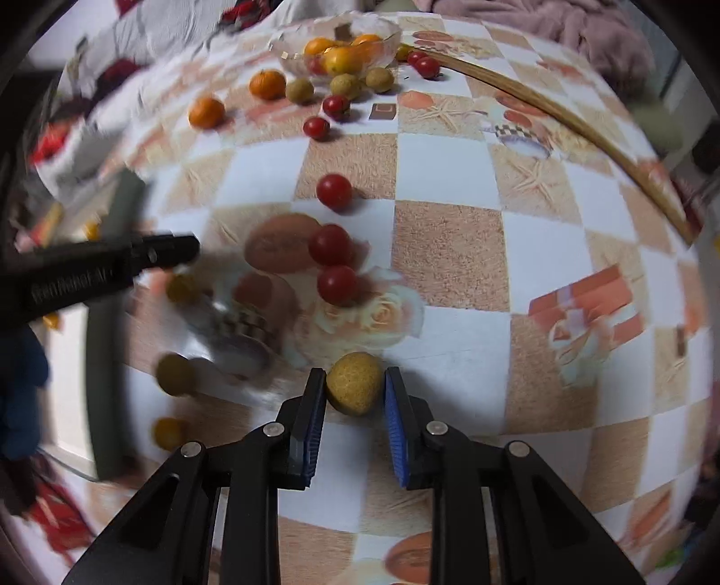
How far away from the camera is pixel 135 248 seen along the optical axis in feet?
0.298

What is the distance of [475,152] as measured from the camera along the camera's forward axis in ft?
0.520

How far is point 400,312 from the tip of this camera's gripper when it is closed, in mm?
42

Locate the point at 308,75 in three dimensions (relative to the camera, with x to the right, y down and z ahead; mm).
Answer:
(-40, -208, 182)

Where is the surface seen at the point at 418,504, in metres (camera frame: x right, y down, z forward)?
(0.033, 0.101, 0.113)

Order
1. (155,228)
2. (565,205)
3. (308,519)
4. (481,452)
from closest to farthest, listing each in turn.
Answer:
(481,452) → (308,519) → (565,205) → (155,228)

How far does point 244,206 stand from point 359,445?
0.168 m

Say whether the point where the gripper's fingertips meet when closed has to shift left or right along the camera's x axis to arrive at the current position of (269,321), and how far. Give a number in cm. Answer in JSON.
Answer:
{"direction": "left", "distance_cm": 4.8}

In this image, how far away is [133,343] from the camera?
164mm

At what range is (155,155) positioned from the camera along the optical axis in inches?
8.92

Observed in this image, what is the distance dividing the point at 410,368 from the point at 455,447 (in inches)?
2.66

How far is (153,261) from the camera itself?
0.378ft

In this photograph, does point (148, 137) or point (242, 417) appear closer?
point (242, 417)

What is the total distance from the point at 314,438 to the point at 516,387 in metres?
0.104

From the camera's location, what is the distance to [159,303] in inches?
6.57

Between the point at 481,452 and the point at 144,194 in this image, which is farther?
the point at 144,194

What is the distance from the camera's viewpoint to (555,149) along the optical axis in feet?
0.496

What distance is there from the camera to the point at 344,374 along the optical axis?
11.0cm

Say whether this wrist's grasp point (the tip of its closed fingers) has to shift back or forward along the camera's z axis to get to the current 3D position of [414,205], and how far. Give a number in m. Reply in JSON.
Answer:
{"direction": "forward", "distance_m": 0.025}

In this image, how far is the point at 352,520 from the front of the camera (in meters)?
0.115

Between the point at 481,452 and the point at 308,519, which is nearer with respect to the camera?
the point at 481,452

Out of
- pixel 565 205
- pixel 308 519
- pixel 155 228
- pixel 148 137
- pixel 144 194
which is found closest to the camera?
pixel 308 519

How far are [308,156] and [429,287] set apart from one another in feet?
0.420

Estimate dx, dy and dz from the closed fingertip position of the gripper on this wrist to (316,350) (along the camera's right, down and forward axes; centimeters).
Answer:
(-2.0, -1.4, 1.2)

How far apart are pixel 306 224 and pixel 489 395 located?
0.462 feet

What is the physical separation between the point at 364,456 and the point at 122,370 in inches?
7.70

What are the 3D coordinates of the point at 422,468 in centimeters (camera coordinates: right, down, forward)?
(1.8, 4.3, 6.3)
